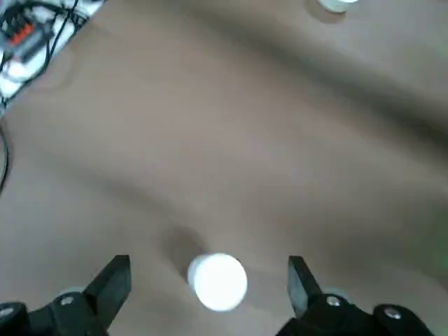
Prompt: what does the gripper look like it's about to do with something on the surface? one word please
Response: grasping

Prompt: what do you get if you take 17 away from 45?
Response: it's 28

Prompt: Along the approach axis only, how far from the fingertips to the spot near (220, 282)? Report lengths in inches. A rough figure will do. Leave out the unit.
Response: 5

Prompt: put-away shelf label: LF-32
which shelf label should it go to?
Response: shelf LF-32

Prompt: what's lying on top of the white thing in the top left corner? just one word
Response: wires

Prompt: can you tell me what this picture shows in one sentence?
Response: a black two-fingered gripper is over a plain brownish surface with a round white object between its fingers, another pale object at the top edge and some dark wires in the top left corner.

